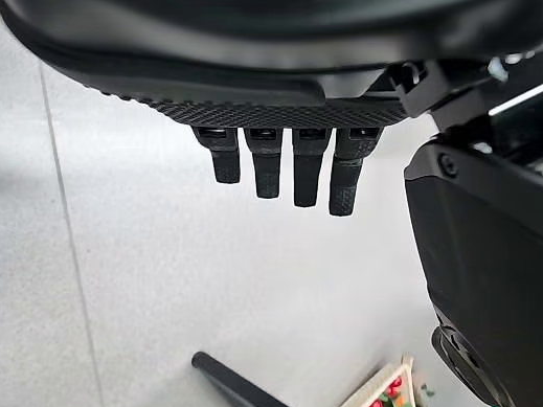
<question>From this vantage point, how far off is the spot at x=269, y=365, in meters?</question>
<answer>0.76 m</answer>
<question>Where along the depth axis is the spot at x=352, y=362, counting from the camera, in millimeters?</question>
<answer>1038 mm</answer>
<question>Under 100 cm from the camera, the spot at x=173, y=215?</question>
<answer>Yes</answer>
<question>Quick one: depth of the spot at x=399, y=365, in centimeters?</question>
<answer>107 cm</answer>
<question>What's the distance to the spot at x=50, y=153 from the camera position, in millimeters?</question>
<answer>471 mm</answer>
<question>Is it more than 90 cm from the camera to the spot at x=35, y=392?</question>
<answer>No</answer>
